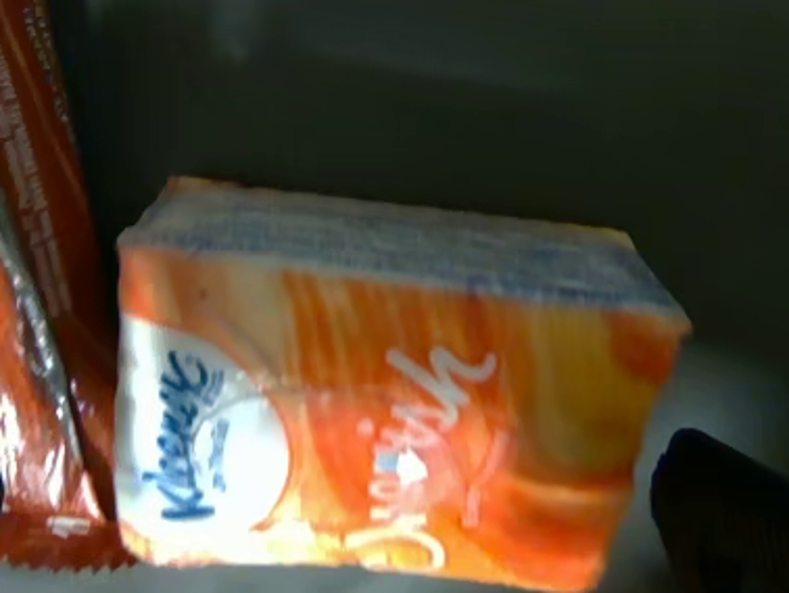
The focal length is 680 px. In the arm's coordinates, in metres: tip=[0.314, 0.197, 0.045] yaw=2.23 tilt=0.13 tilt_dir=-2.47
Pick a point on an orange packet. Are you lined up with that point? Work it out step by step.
Orange packet: at (397, 362)
Where the gripper would land: (314, 467)
Offset right in the picture ≈ 0.010 m
Offset up in the picture ≈ 0.020 m
Picture right, in the arm's axes = (cos(yaw), sin(yaw)) = (cos(2.23), sin(2.23)) = (-0.612, 0.790)
Picture up, in the arm's axes = (-sin(yaw), cos(yaw)) = (-0.790, -0.612)
Move = offset right × picture right + offset up × picture up = 0.010 × (-0.612, 0.790) + 0.020 × (-0.790, -0.612) = (-0.022, -0.004) m
Target = tip + move = (0.314, 0.197) + (-0.022, -0.004) = (0.292, 0.193) m
Length of the move = √((-0.022)² + (-0.004)²) = 0.022 m
Lined up (within 0.02 m)? 0.022 ≥ 0.02, so no
